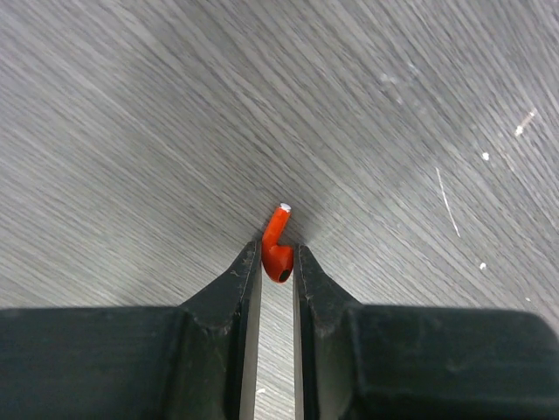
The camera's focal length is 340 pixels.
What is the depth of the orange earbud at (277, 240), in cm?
14.5
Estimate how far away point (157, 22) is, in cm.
10.9
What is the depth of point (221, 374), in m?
0.058
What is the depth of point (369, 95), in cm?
12.2
